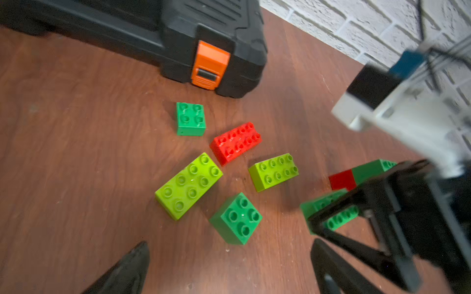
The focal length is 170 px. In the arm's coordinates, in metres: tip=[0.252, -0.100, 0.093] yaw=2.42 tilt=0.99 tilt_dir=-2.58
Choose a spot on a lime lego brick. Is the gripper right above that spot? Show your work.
Lime lego brick: pixel (177, 195)
Where the gripper would land: (198, 242)
Offset right in the image ~ -0.028 m
Offset up in the image ~ 0.038 m
Image right, in the arm's axes = (cos(yaw), sin(yaw)) = (cos(2.42), sin(2.42)) = (-0.751, 0.661)
Image up, in the arm's axes = (-sin(yaw), cos(yaw)) = (-0.661, -0.751)
Move = offset right * image right + offset up * image up = -0.028 * (-0.751, 0.661) + 0.038 * (-0.661, -0.751) = (-0.004, -0.047) m
Goal = tip + move = (0.252, -0.100) + (-0.004, -0.047) = (0.248, -0.147) m
Distance to move = sqrt((-0.004)**2 + (-0.047)**2) = 0.047 m
Lined up (within 0.02 m)? 0.047 >= 0.02, so no
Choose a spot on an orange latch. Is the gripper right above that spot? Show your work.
Orange latch: pixel (211, 60)
Where the gripper would land: (198, 242)
Offset right in the image ~ -0.014 m, after correcting for the viewing angle (in raw pixels, the point is right of the landing spot)
Offset up in the image ~ 0.176 m
Image right, in the arm's axes = (cos(yaw), sin(yaw)) = (cos(2.42), sin(2.42)) = (-0.751, 0.661)
Image up, in the arm's axes = (-sin(yaw), cos(yaw)) = (-0.661, -0.751)
Move = offset right * image right + offset up * image up = -0.014 * (-0.751, 0.661) + 0.176 * (-0.661, -0.751) = (-0.106, -0.141) m
Goal = tip + move = (0.252, -0.100) + (-0.106, -0.141) = (0.146, -0.241) m
Distance to move = sqrt((-0.106)**2 + (-0.141)**2) = 0.176 m
Lined up (within 0.02 m)? 0.176 >= 0.02, so no
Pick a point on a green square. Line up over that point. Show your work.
Green square: pixel (190, 112)
Where the gripper would land: (198, 242)
Offset right in the image ~ -0.026 m
Offset up in the image ~ 0.129 m
Image right, in the arm's axes = (cos(yaw), sin(yaw)) = (cos(2.42), sin(2.42)) = (-0.751, 0.661)
Image up, in the arm's axes = (-sin(yaw), cos(yaw)) = (-0.661, -0.751)
Move = offset right * image right + offset up * image up = -0.026 * (-0.751, 0.661) + 0.129 * (-0.661, -0.751) = (-0.066, -0.114) m
Goal = tip + move = (0.252, -0.100) + (-0.066, -0.114) = (0.186, -0.214) m
Distance to move = sqrt((-0.066)**2 + (-0.114)**2) = 0.132 m
Lined up before moving (within 0.02 m)? 0.132 >= 0.02, so no
